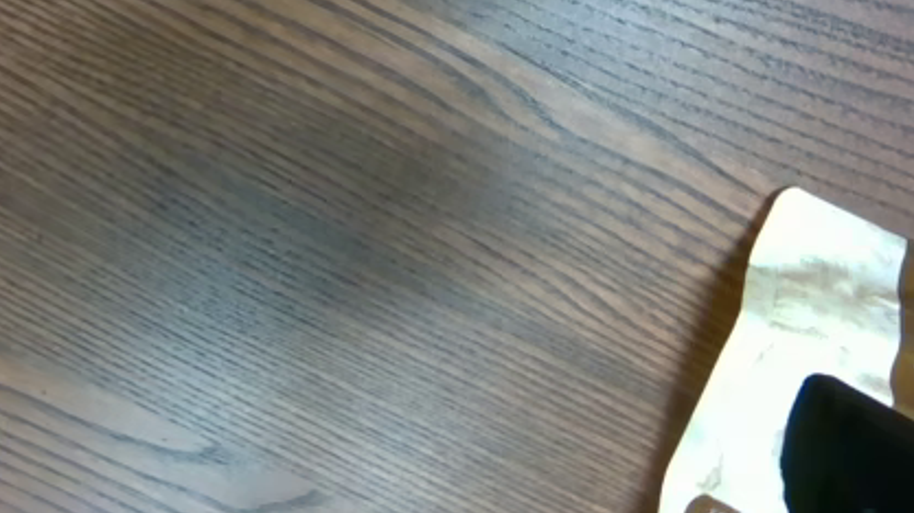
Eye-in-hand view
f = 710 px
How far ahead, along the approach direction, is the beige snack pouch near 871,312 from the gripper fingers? About 11.0 cm, forward only.
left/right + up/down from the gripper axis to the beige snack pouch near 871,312 To center the beige snack pouch near 871,312 on the tool axis, the gripper moves 16.1 cm to the right and 6.7 cm down.
